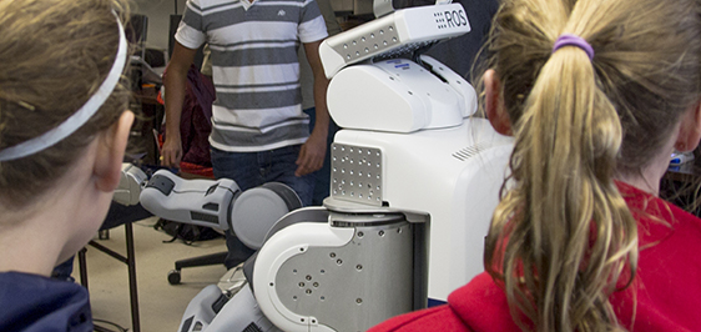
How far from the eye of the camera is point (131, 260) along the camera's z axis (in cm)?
368

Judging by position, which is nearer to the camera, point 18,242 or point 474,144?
point 18,242

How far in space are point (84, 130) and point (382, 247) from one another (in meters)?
1.01

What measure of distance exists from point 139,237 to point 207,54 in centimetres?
116

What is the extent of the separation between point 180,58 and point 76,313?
123 inches

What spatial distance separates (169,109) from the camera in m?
3.85

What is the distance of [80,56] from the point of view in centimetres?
76

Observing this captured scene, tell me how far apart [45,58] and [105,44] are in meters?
0.07

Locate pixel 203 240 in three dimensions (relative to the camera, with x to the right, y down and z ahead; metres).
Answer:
(-0.70, 0.36, 5.07)

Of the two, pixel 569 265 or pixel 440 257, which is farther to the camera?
pixel 440 257

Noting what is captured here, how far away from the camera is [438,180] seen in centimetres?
165

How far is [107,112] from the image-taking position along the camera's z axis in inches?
31.2

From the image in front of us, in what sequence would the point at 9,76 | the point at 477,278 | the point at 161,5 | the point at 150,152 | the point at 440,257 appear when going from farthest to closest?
the point at 161,5 > the point at 150,152 > the point at 440,257 > the point at 477,278 > the point at 9,76

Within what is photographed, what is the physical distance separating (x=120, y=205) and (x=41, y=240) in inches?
96.3

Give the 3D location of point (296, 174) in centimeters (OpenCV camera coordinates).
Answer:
(-19, 3, 371)

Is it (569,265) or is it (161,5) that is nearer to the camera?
(569,265)

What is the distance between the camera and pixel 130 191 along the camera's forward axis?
2.49 metres

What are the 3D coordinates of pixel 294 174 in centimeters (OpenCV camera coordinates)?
(-20, 3, 371)

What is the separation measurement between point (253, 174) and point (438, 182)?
2.09 meters

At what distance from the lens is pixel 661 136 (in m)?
0.86

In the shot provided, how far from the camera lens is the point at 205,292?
7.29 feet

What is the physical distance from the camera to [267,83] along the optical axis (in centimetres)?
360

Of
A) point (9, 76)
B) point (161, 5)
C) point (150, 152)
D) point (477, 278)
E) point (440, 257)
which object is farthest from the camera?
point (161, 5)
